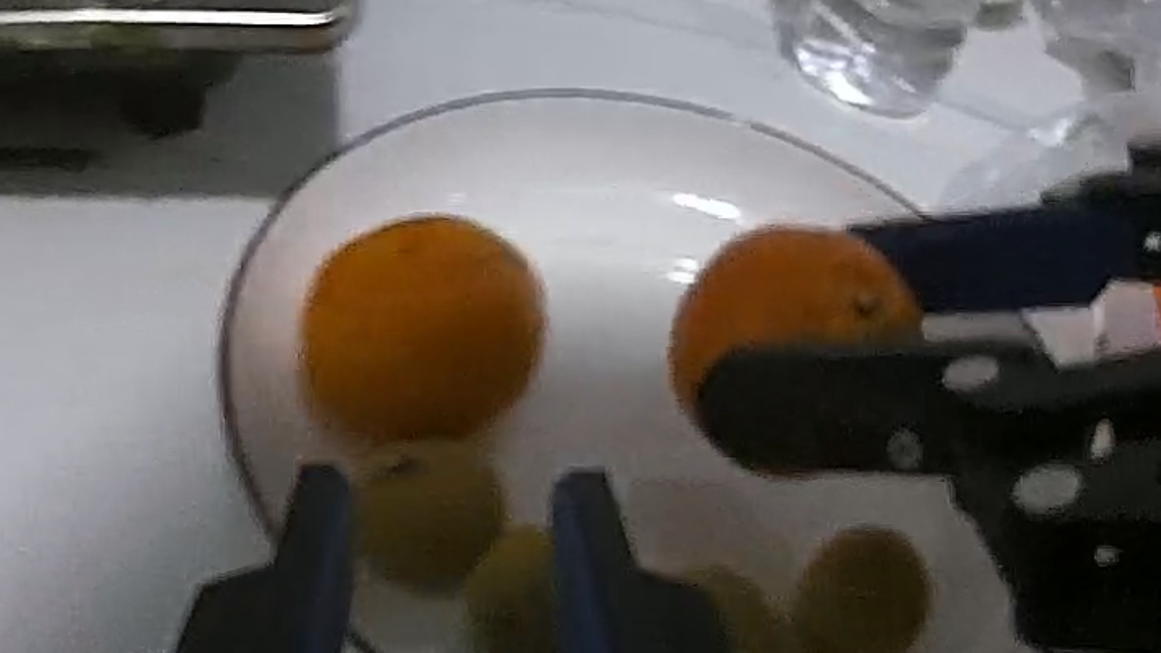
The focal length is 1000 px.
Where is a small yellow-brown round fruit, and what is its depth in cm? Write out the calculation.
Location: (427, 505)
Opposite edges: (430, 443), (430, 595)
Size in pixels = 595 - 443 = 152 px
Physical size: about 2.5 cm
Depth = focal length * physical size / size in pixels = 1000 * 2.5 / 152 = 16.4 cm
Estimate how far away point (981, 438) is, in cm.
10.3
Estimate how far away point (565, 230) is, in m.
0.243
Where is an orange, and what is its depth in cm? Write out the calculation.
Location: (427, 313)
Opposite edges: (302, 334), (543, 324)
Size in pixels = sqrt((543 - 302)^2 + (334 - 324)^2) = 241 px
Physical size: about 4.3 cm
Depth = focal length * physical size / size in pixels = 1000 * 4.3 / 241 = 17.8 cm
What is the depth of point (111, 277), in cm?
22.8
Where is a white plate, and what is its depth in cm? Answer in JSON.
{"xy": [616, 196], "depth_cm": 24.8}
